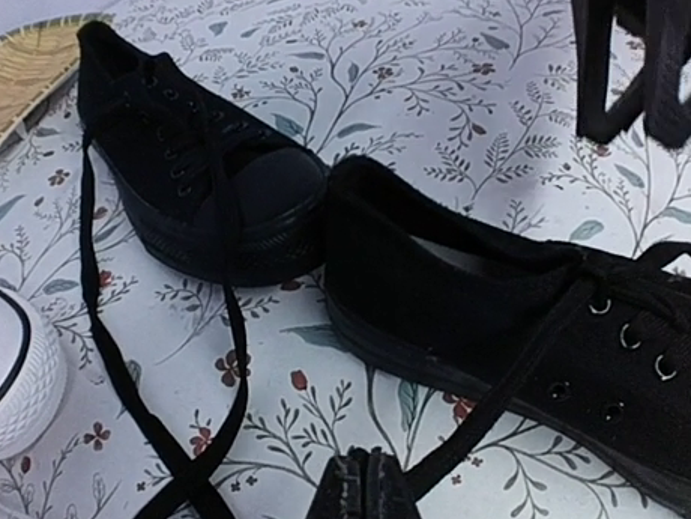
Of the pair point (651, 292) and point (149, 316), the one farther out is point (149, 316).
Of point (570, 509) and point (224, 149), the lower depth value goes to point (570, 509).
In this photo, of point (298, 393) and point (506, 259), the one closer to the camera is point (506, 259).
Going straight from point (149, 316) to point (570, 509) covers 0.199 metres.
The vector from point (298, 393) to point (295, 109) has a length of 0.202 metres.
